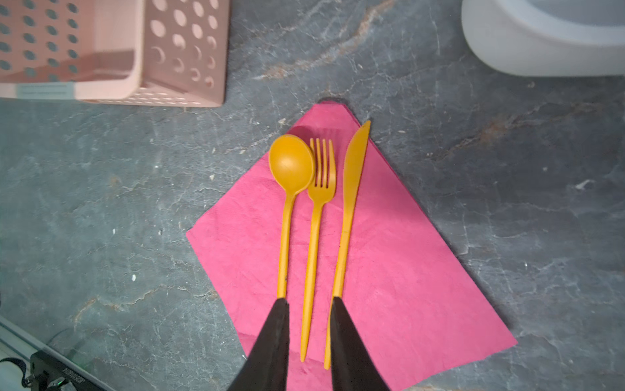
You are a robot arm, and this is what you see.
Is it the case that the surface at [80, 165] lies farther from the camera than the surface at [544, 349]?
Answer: yep
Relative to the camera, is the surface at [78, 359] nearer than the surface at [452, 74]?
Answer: nope
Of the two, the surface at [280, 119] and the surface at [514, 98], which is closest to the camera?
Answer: the surface at [514, 98]
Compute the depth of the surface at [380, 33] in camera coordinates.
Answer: 16.1 cm
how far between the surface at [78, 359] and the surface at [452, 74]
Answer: 55.2 cm
